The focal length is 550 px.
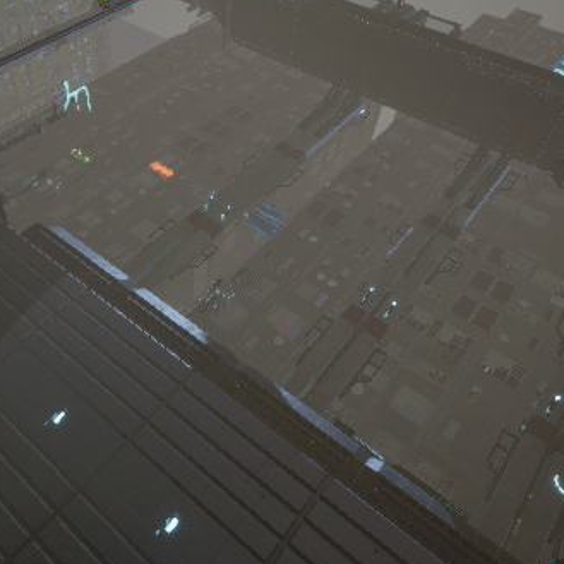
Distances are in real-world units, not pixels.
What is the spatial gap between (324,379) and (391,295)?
6.55m

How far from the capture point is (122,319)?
21.8 m

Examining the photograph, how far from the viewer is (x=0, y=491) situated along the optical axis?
16.9m

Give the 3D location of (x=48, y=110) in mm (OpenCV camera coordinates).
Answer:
(-20926, -15453, 45777)

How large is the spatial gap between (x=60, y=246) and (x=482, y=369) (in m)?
26.5

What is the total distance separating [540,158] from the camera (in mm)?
37805

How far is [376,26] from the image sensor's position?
37211 mm

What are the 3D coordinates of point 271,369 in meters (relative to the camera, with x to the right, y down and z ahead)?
(-0.85, 5.32, 34.46)

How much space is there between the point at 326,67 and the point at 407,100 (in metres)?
6.32

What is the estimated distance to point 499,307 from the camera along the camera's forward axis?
4018 cm

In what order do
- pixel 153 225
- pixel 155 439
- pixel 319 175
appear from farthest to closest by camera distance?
pixel 319 175 → pixel 153 225 → pixel 155 439

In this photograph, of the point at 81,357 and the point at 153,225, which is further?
the point at 153,225

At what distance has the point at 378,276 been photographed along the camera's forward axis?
31226 millimetres

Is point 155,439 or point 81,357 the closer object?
point 155,439

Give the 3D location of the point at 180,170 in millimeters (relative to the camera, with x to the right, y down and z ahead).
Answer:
(-8213, -8970, 42918)

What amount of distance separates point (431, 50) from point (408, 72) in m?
2.00

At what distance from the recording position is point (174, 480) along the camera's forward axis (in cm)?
1830

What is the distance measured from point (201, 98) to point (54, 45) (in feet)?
46.4

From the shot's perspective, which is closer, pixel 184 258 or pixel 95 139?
pixel 184 258

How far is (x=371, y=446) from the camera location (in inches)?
1320

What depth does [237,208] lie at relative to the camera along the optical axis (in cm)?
3311

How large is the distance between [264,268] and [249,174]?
650cm

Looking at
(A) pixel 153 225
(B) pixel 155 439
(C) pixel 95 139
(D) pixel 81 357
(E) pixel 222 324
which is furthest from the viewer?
(C) pixel 95 139
